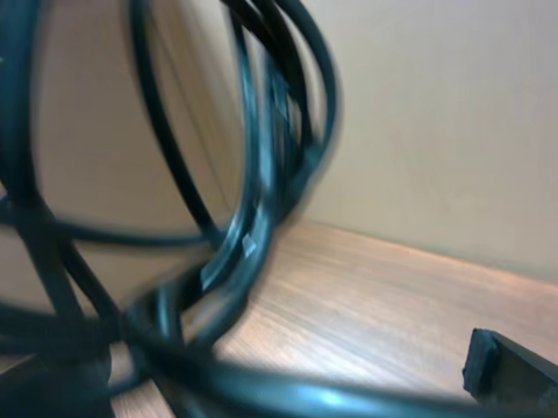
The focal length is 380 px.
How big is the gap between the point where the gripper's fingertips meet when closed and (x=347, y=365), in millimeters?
425

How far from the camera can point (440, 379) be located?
1.355 feet

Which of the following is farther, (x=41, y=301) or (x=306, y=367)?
(x=41, y=301)

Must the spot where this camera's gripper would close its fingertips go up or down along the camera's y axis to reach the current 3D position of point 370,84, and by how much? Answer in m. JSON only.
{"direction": "up", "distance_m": 0.232}

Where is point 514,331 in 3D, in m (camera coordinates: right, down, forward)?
(0.280, 0.146, 0.434)

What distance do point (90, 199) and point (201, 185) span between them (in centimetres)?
25.1

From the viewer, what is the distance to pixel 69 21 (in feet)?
2.557

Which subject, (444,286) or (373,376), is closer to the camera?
(373,376)

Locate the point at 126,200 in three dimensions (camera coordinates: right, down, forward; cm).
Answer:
(-34.4, -2.0, 86.2)

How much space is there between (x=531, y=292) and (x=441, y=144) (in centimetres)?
23.2

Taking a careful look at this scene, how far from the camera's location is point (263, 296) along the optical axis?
2.245 ft

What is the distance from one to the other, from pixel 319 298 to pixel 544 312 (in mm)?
314

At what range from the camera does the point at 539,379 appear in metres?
0.067

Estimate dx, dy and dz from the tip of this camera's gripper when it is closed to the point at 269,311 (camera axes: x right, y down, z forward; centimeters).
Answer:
(-2.0, 13.9, 54.3)

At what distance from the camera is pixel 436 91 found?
1.648 feet

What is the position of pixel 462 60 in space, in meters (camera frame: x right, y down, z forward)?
(0.228, -0.184, 0.456)

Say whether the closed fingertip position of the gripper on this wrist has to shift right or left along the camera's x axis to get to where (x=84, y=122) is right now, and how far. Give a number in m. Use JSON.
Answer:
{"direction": "left", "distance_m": 0.414}

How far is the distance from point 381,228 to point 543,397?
669mm

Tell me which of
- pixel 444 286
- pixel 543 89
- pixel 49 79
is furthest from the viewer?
pixel 49 79

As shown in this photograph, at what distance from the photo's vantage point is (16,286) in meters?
0.767

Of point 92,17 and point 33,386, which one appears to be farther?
point 92,17

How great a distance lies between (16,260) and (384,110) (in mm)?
752

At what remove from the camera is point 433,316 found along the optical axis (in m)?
0.501

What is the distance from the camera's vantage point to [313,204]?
874 mm

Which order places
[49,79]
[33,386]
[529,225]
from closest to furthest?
1. [33,386]
2. [529,225]
3. [49,79]

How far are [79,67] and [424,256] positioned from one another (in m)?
0.779

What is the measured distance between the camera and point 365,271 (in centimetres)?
64.9
